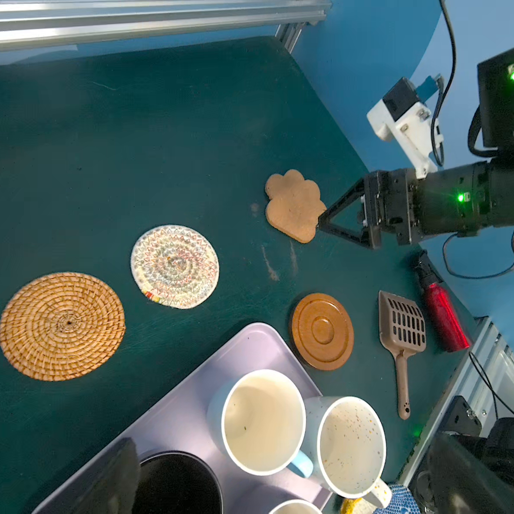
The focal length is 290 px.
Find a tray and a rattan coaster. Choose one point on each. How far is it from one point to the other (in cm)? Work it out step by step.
Tray: at (257, 348), depth ~ 38.6 cm
Rattan coaster: at (63, 321), depth ~ 30.2 cm
Offset in the image plane ~ 19.9 cm
Depth offset = 38.6 - 30.2 = 8.4 cm
Straight-line distance = sqrt(offset in the image plane**2 + depth offset**2) = sqrt(19.9**2 + 8.4**2) = 21.6 cm
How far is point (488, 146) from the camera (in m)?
0.234
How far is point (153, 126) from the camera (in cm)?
41.6
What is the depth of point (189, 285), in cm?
36.8
